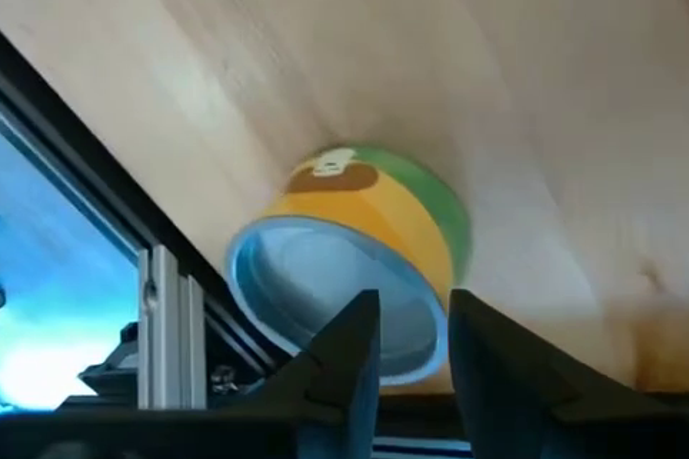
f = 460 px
[request] How much do the fingers need to go left or right to get in line with the can located at <365, 226>? Use a full sentence.
[reply] To line the gripper up with the can located at <365, 226>, it needs to move 0.5 inches to the left.
[request] Looking at the wrist camera feed, what's the up/down separation between the can located at <365, 226> and the gripper's pointing line? Use a full sentence.
[reply] Aligning the fingers with the can located at <365, 226>, as seen in the wrist camera, takes a vertical move of 0.7 inches up.
[request] How much approach distance remains between the fingertips and the can located at <365, 226>? Use a full sentence.
[reply] The remaining forward travel before the fingers are even with the can located at <365, 226> is 0.3 inches.
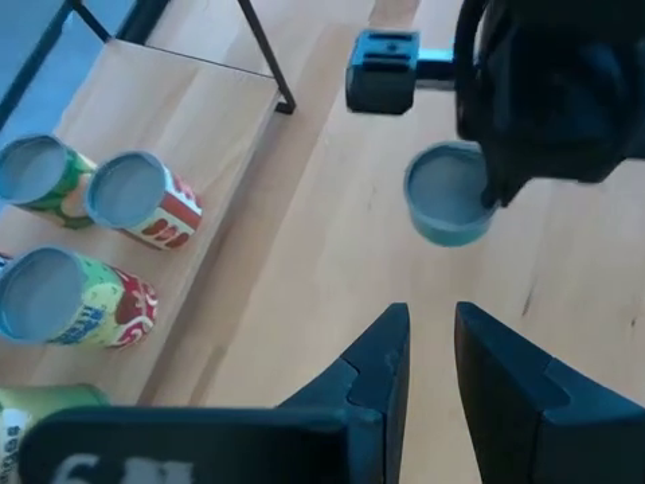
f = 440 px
[request] How much do the fingers need to go left or right to get in line with the can located at <66, 300>? Use a full sentence.
[reply] To line the gripper up with the can located at <66, 300>, it needs to move 8.7 inches to the left.
[request] How much approach distance remains between the fingertips and the can located at <66, 300>? Use a full sentence.
[reply] The remaining forward travel before the fingers are even with the can located at <66, 300> is 6.1 inches.
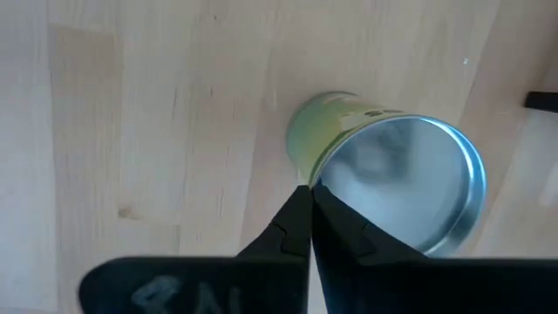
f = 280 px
[request] How much do the fingers need to go left or right to get in line with the can located at <394, 160>? Use a full sentence.
[reply] To line the gripper up with the can located at <394, 160>, it needs to move 1.8 inches to the right.
[request] How much approach distance remains between the fingertips and the can located at <394, 160>? Use a full sentence.
[reply] The remaining forward travel before the fingers are even with the can located at <394, 160> is 1.2 inches.
